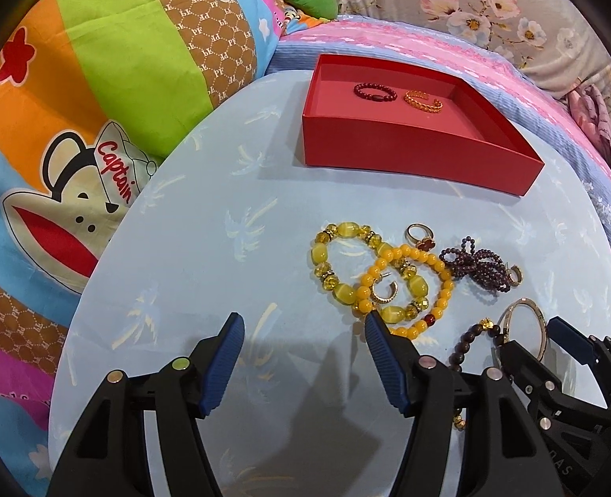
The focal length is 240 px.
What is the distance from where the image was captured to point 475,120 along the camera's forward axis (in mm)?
253

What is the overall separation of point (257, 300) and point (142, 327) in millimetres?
84

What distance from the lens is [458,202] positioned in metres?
0.178

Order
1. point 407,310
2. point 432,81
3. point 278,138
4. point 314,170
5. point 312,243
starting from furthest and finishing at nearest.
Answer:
1. point 432,81
2. point 278,138
3. point 314,170
4. point 312,243
5. point 407,310

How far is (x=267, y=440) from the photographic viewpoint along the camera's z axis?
99mm

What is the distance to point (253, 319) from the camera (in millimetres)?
136

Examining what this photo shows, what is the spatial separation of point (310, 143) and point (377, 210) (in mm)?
74

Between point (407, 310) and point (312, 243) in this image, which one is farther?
point (312, 243)

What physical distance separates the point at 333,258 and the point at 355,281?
0.021m

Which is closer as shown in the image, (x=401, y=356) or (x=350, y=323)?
(x=401, y=356)

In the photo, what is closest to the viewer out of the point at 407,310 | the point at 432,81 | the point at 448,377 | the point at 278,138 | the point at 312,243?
the point at 448,377

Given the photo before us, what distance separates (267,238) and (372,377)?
11.1cm

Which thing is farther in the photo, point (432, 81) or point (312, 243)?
point (432, 81)

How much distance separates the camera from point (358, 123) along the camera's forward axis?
158 mm

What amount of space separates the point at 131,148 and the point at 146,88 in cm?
7.6

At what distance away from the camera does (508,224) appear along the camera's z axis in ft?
0.543

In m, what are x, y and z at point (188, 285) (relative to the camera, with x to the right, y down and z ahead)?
(-0.078, 0.024, 0.148)

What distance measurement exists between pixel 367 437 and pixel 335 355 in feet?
0.172

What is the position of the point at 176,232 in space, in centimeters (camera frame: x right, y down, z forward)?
(-10.0, -1.2, 17.0)

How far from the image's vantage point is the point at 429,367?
2.71 inches

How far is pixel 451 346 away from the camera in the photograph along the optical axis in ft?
0.398

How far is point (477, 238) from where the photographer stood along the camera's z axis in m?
0.159

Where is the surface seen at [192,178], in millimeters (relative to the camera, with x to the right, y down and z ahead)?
(-105, -65, 201)
